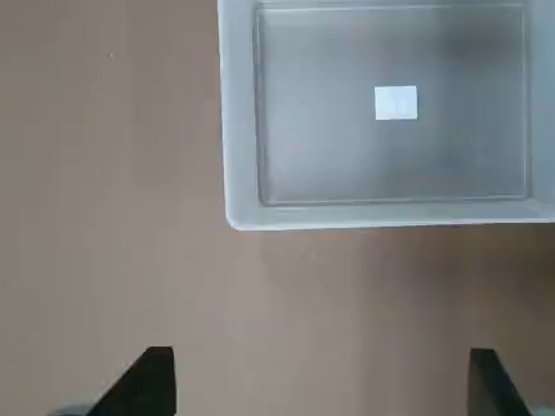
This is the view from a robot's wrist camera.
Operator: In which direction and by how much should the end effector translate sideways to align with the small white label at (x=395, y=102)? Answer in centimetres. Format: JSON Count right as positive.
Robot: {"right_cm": 5}
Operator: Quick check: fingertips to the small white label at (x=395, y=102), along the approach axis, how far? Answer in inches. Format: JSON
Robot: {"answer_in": 16}
